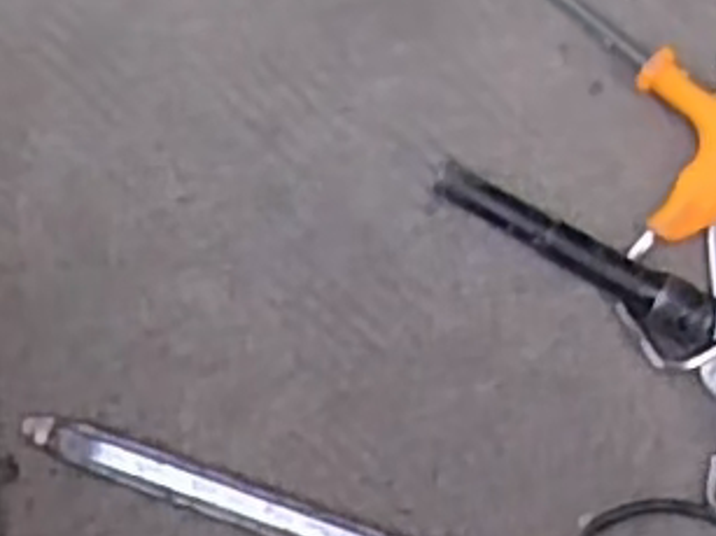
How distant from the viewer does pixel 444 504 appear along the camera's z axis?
0.522 meters

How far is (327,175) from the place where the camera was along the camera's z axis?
538 millimetres

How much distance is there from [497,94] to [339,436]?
154 millimetres

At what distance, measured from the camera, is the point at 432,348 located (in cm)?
52.8

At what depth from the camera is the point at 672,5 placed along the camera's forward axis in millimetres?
537

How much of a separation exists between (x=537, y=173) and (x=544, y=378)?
0.084m

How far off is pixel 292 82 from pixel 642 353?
18.0 centimetres

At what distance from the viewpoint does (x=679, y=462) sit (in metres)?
0.517

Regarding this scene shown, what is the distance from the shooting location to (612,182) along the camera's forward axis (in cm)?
53.1

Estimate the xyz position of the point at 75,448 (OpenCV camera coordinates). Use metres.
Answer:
(-0.114, 0.073, 0.526)

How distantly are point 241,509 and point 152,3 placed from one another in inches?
8.29

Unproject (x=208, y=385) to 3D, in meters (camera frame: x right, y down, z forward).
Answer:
(-0.060, 0.048, 0.529)

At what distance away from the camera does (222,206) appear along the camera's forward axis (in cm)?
53.7

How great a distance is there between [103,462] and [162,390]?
3.7 cm

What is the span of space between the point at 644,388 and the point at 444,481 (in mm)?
89

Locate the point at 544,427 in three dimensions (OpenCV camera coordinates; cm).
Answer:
(7.6, 6.5, 52.5)

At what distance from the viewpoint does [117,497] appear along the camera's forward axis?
20.53 inches

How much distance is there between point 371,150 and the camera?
1.767ft
